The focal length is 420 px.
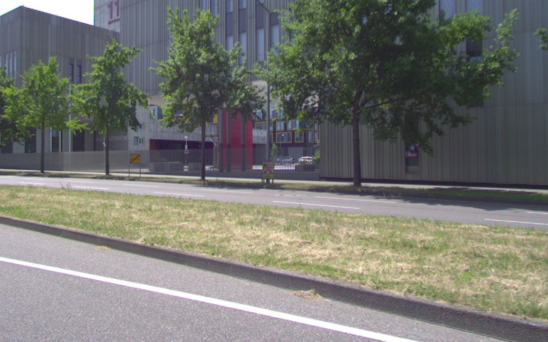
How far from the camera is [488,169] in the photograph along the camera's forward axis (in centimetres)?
2400

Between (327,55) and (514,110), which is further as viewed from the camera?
(514,110)

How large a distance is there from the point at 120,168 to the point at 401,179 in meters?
26.9

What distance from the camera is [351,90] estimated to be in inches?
789

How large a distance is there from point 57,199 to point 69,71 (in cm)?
5458

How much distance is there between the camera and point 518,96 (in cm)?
2315

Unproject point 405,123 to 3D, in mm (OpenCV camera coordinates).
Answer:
(6196, -2239, 21146)

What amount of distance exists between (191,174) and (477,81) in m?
23.5

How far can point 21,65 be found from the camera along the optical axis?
5221cm

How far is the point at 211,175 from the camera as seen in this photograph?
34.2 m

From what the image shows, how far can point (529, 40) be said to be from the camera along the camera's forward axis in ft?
74.8

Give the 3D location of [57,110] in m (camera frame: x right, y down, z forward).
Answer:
(-19.47, -5.24, 35.82)

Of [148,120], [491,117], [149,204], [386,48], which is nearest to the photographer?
[149,204]

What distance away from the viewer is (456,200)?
671 inches

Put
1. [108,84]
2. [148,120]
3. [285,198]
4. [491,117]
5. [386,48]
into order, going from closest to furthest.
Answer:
1. [285,198]
2. [386,48]
3. [491,117]
4. [108,84]
5. [148,120]

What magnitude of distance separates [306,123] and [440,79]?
26.5ft

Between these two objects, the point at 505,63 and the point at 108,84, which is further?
the point at 108,84

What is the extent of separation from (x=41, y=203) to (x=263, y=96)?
55.3 ft

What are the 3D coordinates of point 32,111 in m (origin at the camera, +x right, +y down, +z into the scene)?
(-22.03, -5.22, 35.92)

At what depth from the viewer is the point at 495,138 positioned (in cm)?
2378

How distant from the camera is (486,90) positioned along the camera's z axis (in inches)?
711

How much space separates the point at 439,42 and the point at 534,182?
10.8m

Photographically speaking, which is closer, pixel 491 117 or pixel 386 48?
pixel 386 48
